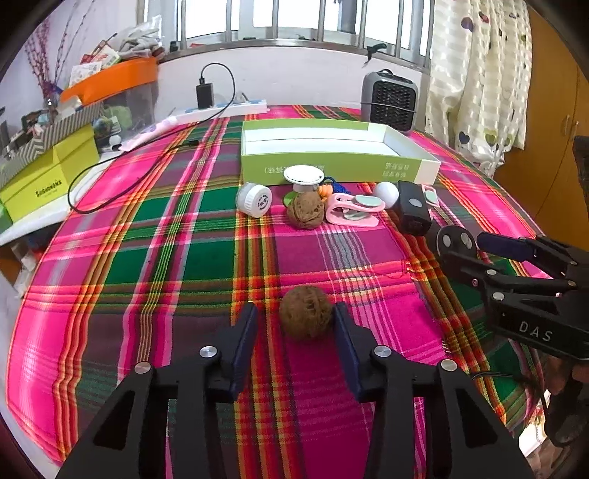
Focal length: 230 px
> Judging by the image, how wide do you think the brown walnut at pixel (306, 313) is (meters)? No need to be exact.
0.03 meters
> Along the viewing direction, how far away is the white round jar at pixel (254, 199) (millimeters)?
171 millimeters
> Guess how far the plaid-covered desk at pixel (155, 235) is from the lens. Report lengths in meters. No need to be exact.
0.17 meters
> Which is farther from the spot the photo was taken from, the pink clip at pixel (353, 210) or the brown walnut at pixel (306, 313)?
the pink clip
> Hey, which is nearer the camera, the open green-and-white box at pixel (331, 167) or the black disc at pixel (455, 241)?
the black disc
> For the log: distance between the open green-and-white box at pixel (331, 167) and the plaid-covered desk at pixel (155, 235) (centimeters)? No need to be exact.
18 centimeters
